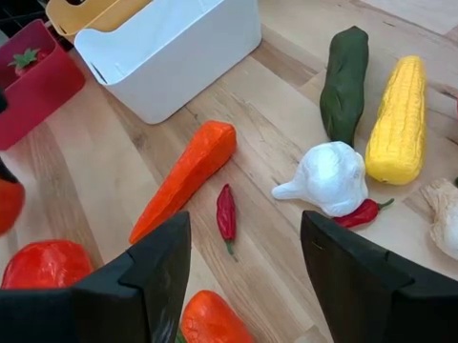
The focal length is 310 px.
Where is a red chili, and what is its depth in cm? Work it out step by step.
Location: (225, 211)
Endpoints: (224, 185), (227, 250)
Size in the image = √((227 − 224)² + (250 − 185)²) = 65 px
Actual size ≈ 5.8 cm
Depth = focal length × actual size / size in the image = 310 × 5.8 / 65 = 27.7 cm
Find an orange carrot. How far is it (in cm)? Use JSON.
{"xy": [184, 176], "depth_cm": 29.2}
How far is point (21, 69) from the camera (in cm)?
43.5
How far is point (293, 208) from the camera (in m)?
0.265
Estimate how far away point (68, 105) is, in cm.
46.0
